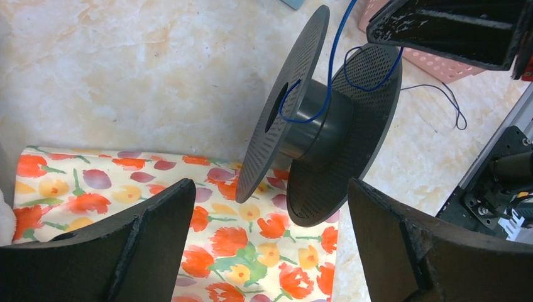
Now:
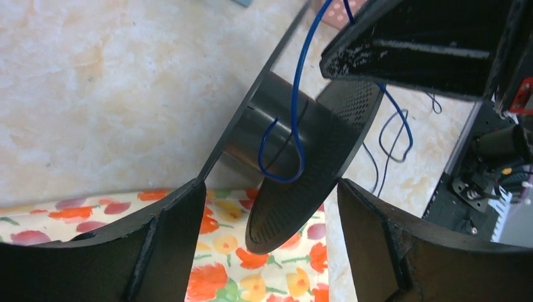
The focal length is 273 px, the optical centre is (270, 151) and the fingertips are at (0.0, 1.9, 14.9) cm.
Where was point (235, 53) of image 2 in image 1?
[280, 49]
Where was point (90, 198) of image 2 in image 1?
[144, 153]
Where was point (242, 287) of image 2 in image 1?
[260, 251]
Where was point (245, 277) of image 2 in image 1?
[263, 244]
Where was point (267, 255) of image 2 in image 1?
[284, 229]
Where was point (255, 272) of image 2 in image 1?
[272, 241]
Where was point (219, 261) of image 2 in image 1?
[242, 226]
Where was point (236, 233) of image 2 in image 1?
[261, 204]
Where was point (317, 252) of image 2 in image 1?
[329, 234]
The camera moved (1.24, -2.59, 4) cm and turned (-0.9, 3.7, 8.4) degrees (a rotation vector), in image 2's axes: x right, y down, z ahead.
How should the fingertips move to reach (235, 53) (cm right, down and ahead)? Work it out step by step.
Match in image 1: (280, 49)
Lens distortion: small
Corrected for the turn = (280, 49) rotated by (0.9, -3.7, -8.4) degrees = (247, 45)
Disparity in x = 247 - 235 = 12 px
Pixels from centre = 247 - 270 = -23 px
Depth = (focal length · move right - pixels from centre · move ahead) / disparity = (273 · 1.24 - (-23) · 4) / 12 = (338.52 - (-92)) / 12 = 430.52 / 12 = 35.9 cm
Right of the camera = (x - centre x) · depth / focal length = (235 - 270) · 35.9 / 273 = -4.6 cm
Down from the camera = (y - centre y) · depth / focal length = (53 - 151) · 35.9 / 273 = -12.9 cm
Offset = (right, down, depth) - fingertips = (-4.6, -12.9, 35.9) - (0.0, 1.9, 14.9) = (-4.6, -14.8, 21.0) cm
Between the fingers? no
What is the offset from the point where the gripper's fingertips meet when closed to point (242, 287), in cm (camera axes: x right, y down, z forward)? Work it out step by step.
Match in image 1: (260, 251)
Lens distortion: small
Corrected for the turn = (260, 251) rotated by (0.9, -3.7, -8.4) degrees = (257, 248)
Disparity in y = 248 - 287 = -39 px
Pixels from centre = 248 - 151 = 97 px
Depth = (focal length · move down - pixels from centre · move ahead) / disparity = (273 · (-2.59) - 97 · 4) / (-39) = (-707.07 - 388) / (-39) = -1095.07 / (-39) = 28.1 cm
Right of the camera ≈ -2.9 cm
Down from the camera ≈ 14.1 cm
Offset = (right, down, depth) - fingertips = (-2.9, 14.1, 28.1) - (0.0, 1.9, 14.9) = (-2.9, 12.2, 13.2) cm
Between the fingers? no
